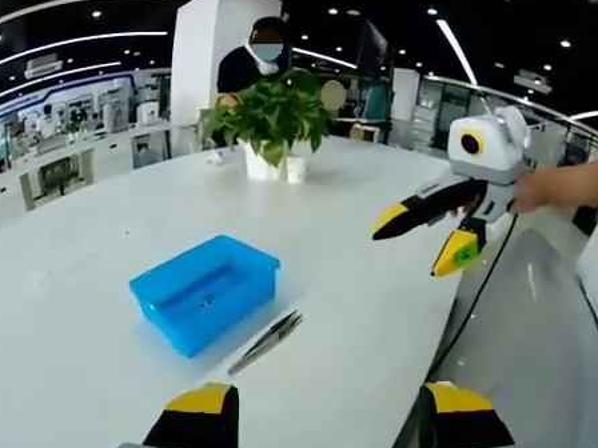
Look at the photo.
- pixel (275,403)/pixel (254,222) closer to camera: pixel (275,403)
- measured depth of pixel (259,410): 21.9 centimeters
- distance between pixel (254,222) and pixel (467,80): 595.2 centimeters
- pixel (144,219) z-depth: 58.6 centimeters
- depth reading for pixel (168,211): 62.7 centimeters
- spatial distance pixel (168,211) to pixel (275,403): 53.3 centimeters
